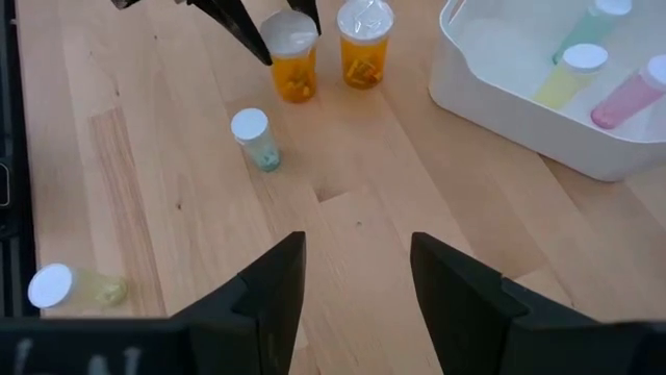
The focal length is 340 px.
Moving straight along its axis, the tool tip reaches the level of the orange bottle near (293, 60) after 7.5 in.
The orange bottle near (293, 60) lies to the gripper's left.
